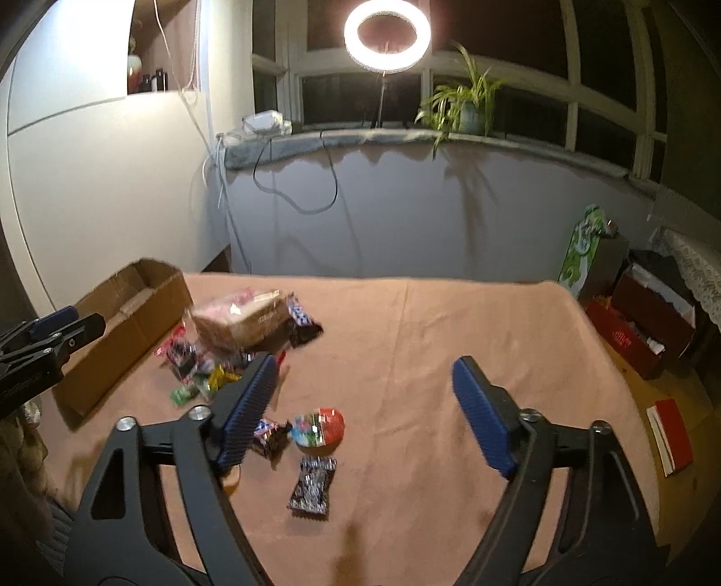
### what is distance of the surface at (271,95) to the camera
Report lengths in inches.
Depth: 43.4 in.

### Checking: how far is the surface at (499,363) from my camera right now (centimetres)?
Close to 26.5 cm.

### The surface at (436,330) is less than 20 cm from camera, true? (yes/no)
No

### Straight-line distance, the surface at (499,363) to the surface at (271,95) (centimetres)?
Roughly 145.7 cm in a straight line.

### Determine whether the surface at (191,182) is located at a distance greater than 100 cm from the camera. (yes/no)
No

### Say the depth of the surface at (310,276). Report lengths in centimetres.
That's 90.1 cm.

